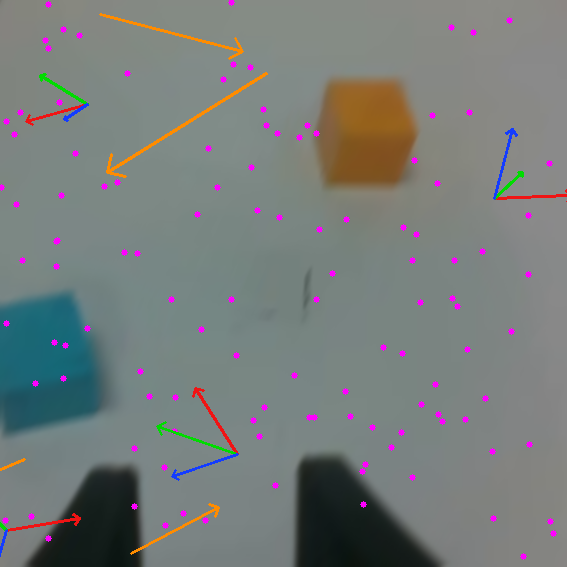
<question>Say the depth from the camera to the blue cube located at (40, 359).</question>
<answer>36.1cm</answer>
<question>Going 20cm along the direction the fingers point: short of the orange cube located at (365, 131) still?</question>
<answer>yes</answer>
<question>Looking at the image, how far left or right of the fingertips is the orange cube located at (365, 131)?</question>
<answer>right by 9.3cm</answer>
